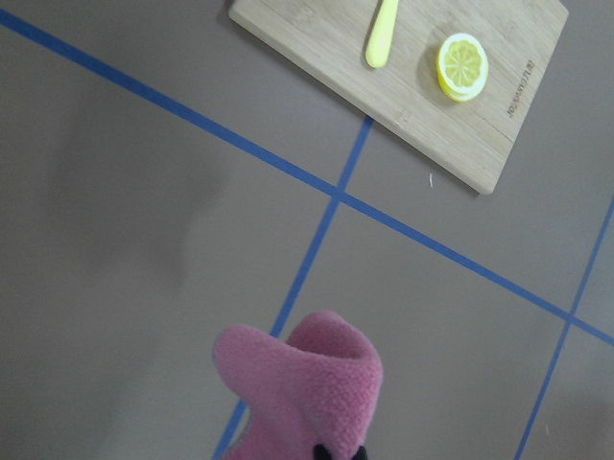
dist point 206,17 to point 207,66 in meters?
0.04 m
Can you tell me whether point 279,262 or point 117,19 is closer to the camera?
Point 117,19 sits closer.
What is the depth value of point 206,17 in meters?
Its depth is about 0.36 m.
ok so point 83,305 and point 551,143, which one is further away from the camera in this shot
The more distant is point 551,143.
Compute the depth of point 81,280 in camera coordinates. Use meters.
I'd estimate 0.34 m.
